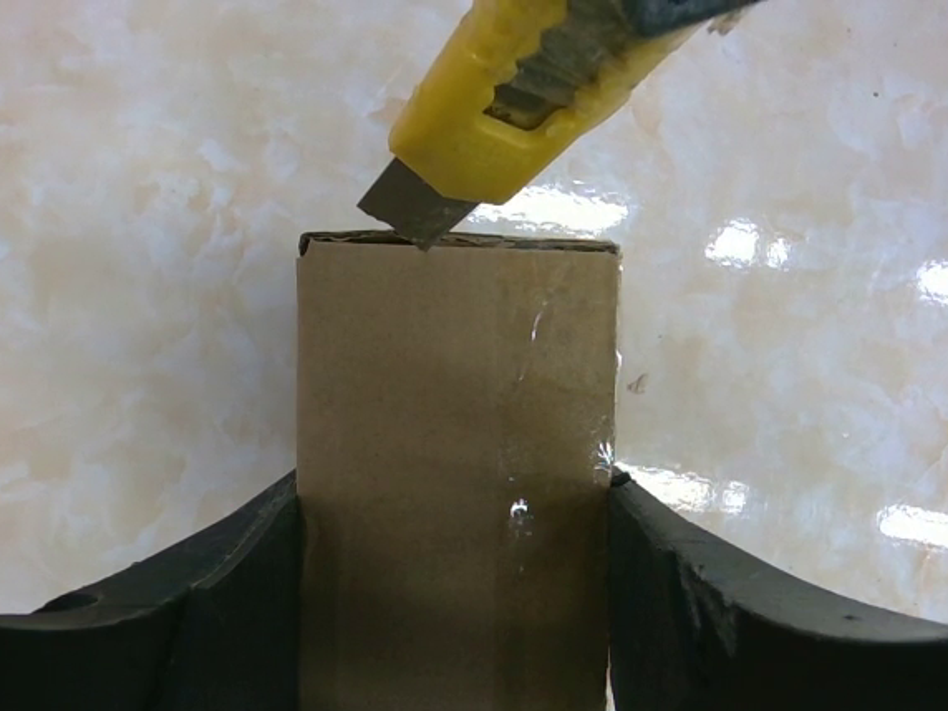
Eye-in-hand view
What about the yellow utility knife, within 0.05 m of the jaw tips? no
